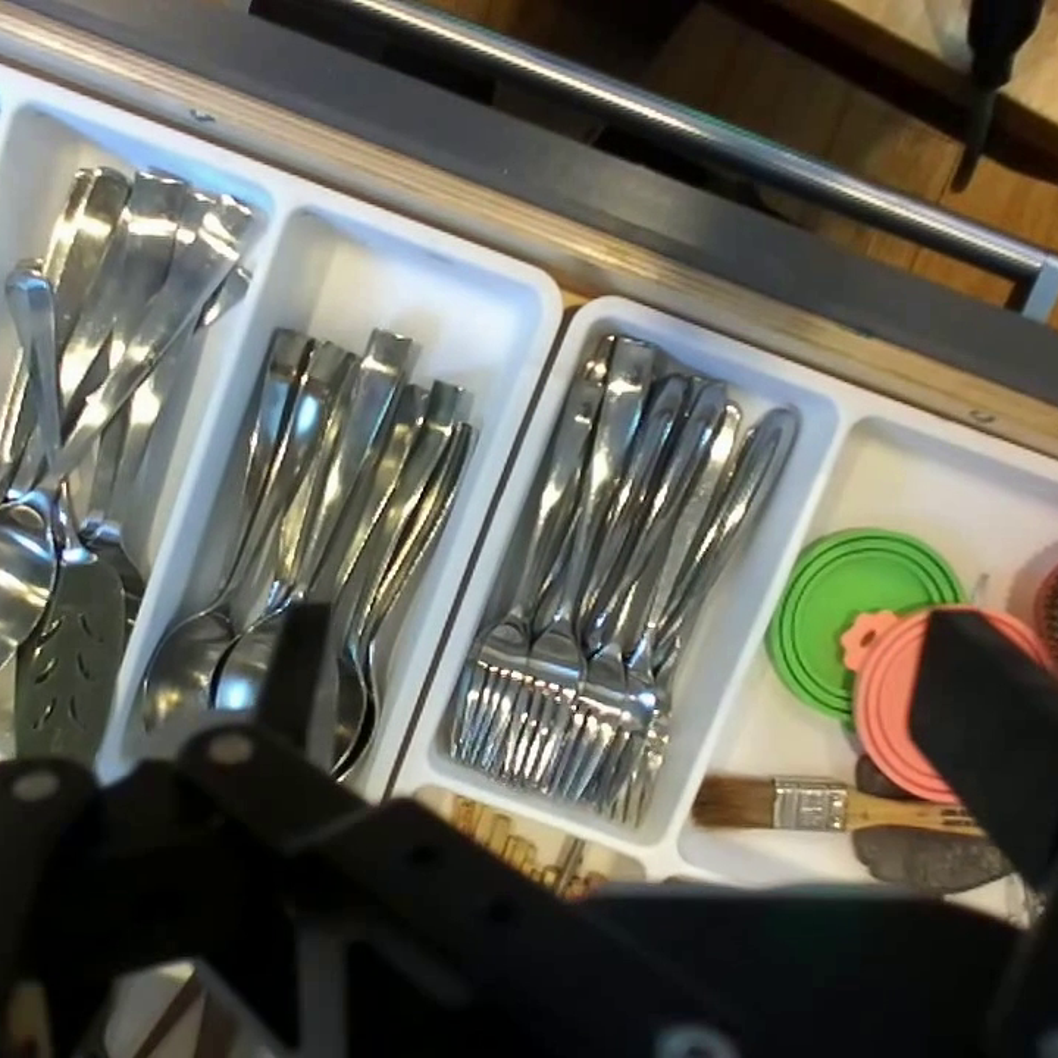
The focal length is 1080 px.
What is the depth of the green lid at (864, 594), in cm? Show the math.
Physical size: about 8.8 cm
Endpoints: (782, 680), (917, 541)
Size in the image = sqrt((917 - 782)^2 + (680 - 541)^2) = 194 px
Depth = focal length * physical size / size in the image = 1080 * 8.8 / 194 = 49.0 cm
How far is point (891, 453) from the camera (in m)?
0.492
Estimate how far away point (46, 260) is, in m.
0.477
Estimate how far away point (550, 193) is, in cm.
37.5
